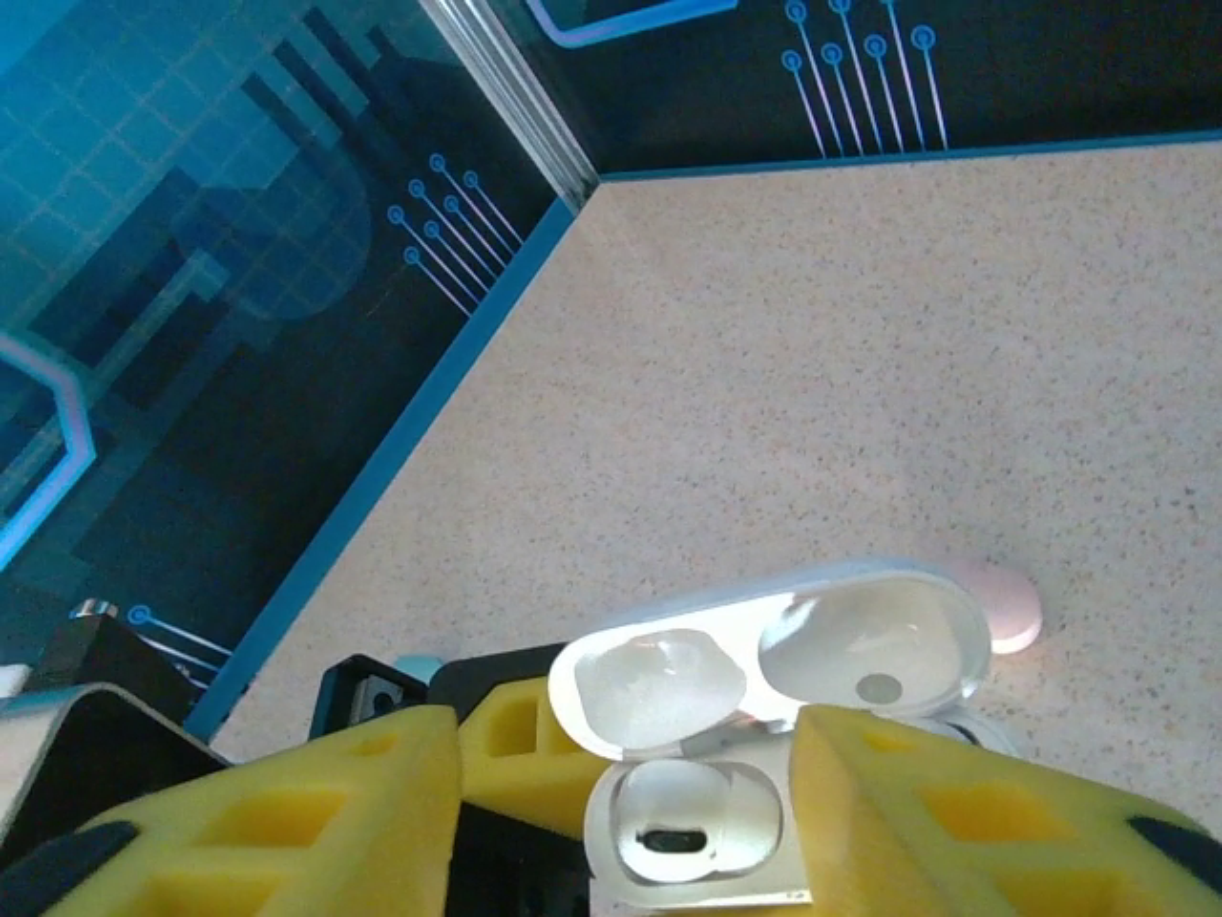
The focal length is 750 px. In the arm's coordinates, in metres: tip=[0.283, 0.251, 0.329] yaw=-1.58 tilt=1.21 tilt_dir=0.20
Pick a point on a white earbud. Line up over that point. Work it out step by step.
White earbud: at (690, 820)
Going straight down, the gripper lands at: (683, 781)
Offset right in the picture ≈ 0.000 m
Offset up in the picture ≈ -0.005 m
Picture right, in the arm's axes = (cos(yaw), sin(yaw)) = (cos(-1.58), sin(-1.58)) = (-0.009, -1.000)
Picture up, in the arm's axes = (-sin(yaw), cos(yaw)) = (1.000, -0.009)
Move = offset right × picture right + offset up × picture up = 0.000 × (-0.009, -1.000) + (-0.005) × (1.000, -0.009) = (-0.005, 0.000) m
Goal = tip + move = (0.283, 0.251) + (-0.005, 0.000) = (0.278, 0.251) m
Length of the move = √((-0.005)² + 0.000²) = 0.005 m
Lined up to begin with (within 0.02 m)? 0.005 < 0.02, so yes
